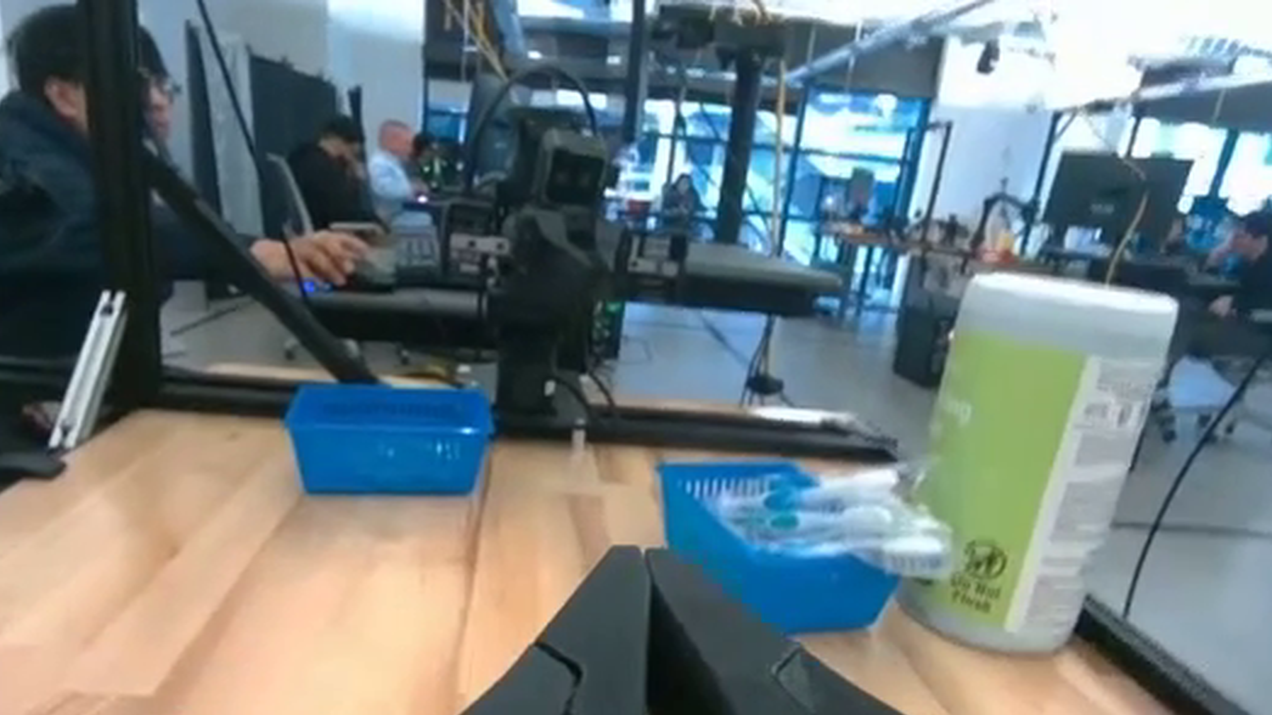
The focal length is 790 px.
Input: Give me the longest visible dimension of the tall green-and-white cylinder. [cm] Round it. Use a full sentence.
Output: The object referred to as the tall green-and-white cylinder is roughly 21 centimeters long.
